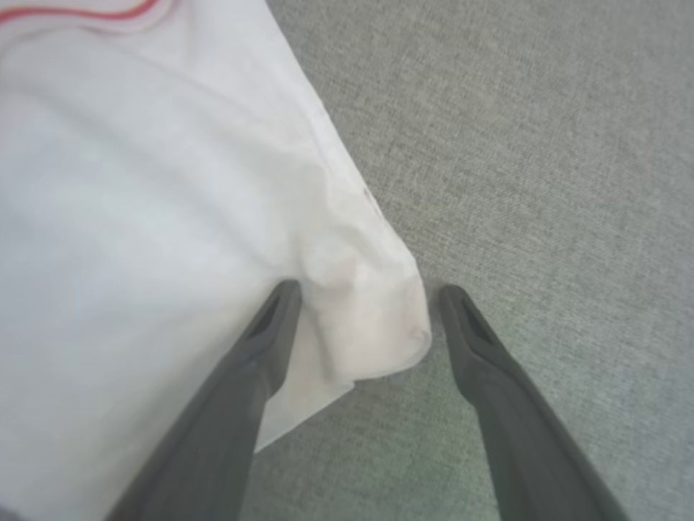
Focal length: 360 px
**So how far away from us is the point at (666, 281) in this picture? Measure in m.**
That's 0.115 metres.

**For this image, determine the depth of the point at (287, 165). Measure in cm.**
I'd say 9.4 centimetres.

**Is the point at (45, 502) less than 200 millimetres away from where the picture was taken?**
Yes

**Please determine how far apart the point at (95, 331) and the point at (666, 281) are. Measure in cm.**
approx 17.0 centimetres

